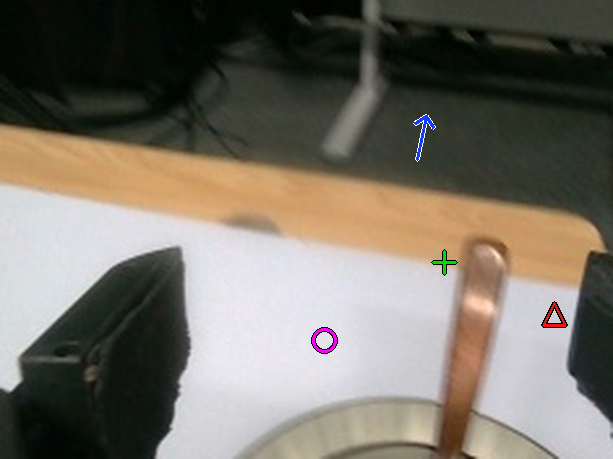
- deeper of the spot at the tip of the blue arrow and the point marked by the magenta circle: spot at the tip of the blue arrow
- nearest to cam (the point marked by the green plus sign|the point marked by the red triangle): point marked by the red triangle
